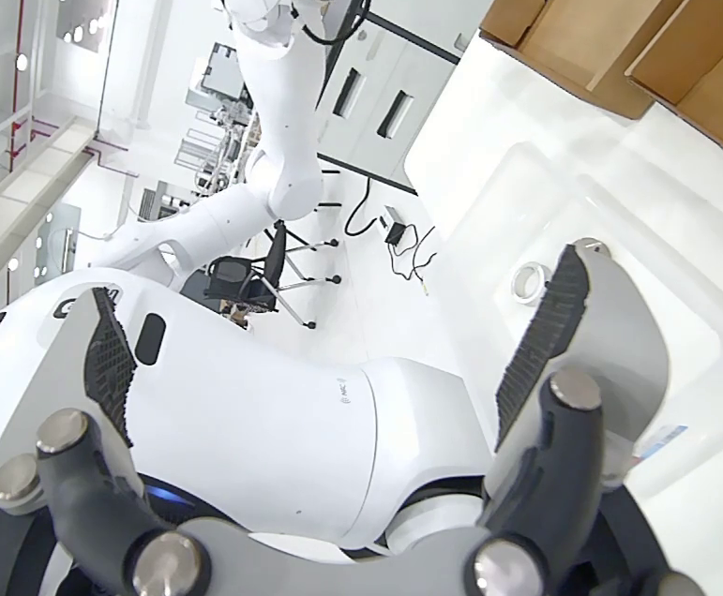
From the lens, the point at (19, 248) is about 511.2 centimetres away.
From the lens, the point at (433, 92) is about 110.6 centimetres away.
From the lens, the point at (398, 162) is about 121.0 centimetres away.
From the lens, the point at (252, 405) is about 47.5 centimetres away.
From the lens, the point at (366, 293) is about 313.7 centimetres away.
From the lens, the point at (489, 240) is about 61.4 centimetres away.
